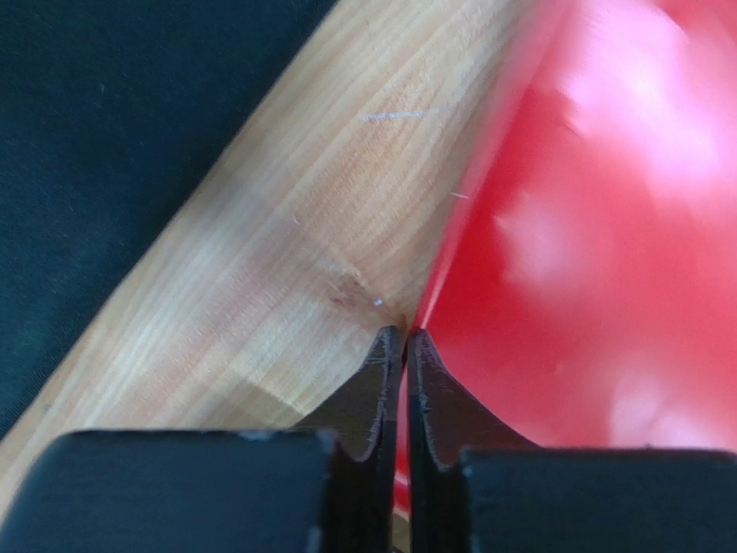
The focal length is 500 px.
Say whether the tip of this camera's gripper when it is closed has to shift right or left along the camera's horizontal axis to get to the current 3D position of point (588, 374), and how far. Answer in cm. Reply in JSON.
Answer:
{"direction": "right", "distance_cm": 5.8}

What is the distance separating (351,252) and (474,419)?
74 mm

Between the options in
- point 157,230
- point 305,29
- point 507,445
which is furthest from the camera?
point 157,230

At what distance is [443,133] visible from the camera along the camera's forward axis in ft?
0.422

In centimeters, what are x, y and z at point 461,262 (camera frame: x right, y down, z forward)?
(2.7, -0.4, 14.2)

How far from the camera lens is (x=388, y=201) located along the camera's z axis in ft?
0.450

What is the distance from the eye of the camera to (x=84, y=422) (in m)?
0.177

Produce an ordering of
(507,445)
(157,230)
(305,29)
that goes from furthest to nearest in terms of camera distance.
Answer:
(157,230) → (305,29) → (507,445)

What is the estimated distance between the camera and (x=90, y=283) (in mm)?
137

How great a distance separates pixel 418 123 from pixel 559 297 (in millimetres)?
65

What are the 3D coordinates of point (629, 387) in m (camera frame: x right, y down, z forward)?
(0.083, 0.035, 0.152)

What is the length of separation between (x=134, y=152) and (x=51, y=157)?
0.075 ft

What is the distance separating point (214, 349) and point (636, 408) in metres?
0.137

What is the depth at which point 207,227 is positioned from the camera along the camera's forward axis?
14.5 centimetres

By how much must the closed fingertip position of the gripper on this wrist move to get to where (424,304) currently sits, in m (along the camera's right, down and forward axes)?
(0.006, -0.012, -0.001)

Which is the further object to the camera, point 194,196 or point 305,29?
point 194,196

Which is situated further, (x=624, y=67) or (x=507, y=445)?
(x=624, y=67)

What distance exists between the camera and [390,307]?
0.149 metres

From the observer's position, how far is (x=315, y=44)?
0.124m

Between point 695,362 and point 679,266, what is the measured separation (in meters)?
0.034

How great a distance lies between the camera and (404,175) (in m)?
0.134

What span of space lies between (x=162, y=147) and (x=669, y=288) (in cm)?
14.1

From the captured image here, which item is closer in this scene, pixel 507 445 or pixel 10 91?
pixel 507 445

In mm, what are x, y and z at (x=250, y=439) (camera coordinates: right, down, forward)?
(-8, 11, 34)

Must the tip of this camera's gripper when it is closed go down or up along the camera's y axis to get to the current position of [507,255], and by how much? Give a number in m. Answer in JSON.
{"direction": "up", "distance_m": 0.026}

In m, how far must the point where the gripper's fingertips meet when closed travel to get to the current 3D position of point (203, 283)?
0.063

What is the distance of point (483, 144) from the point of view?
12.9 centimetres
